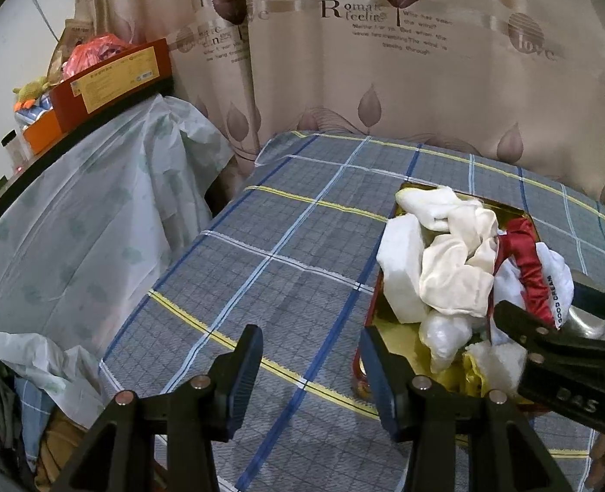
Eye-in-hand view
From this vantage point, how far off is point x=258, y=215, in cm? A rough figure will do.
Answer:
35cm
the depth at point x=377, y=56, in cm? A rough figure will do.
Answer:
37cm
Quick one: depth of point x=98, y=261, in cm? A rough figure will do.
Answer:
53cm
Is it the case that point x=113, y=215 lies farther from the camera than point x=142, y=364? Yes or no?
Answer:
Yes
